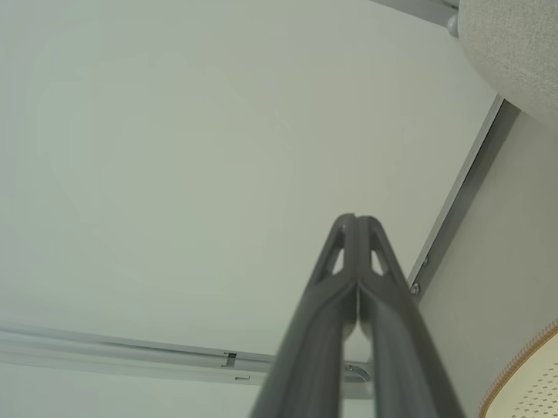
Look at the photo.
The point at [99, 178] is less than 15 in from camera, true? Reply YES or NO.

NO

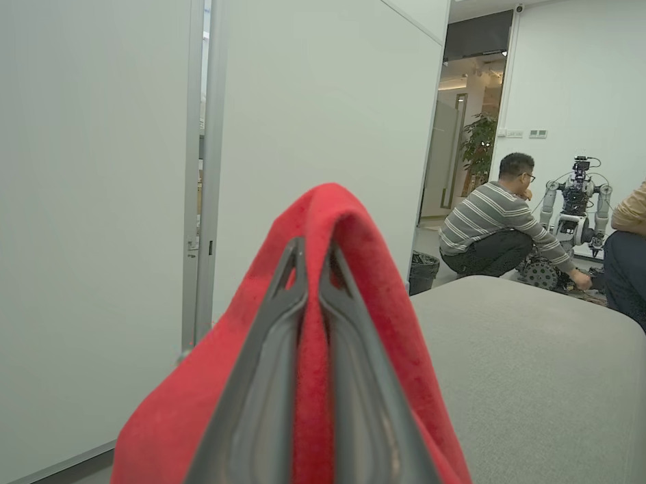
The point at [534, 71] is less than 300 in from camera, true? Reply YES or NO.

YES

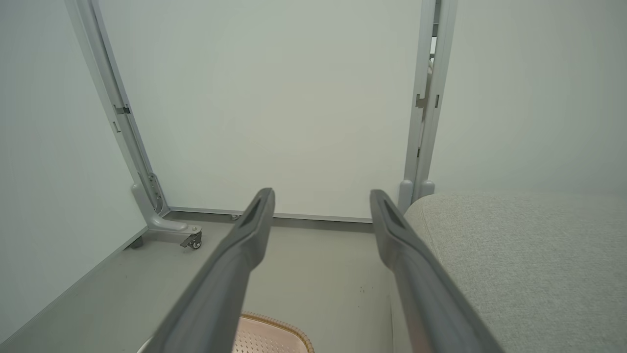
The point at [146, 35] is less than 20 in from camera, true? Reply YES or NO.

NO

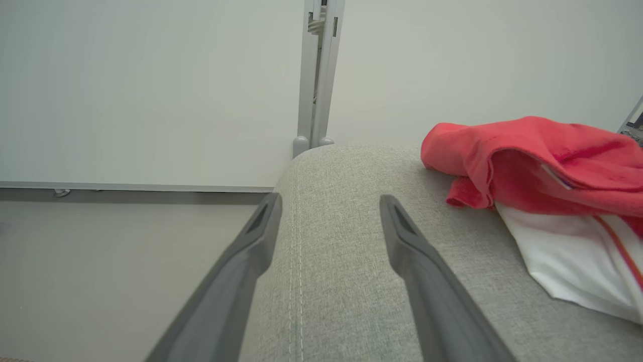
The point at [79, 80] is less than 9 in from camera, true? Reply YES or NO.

NO

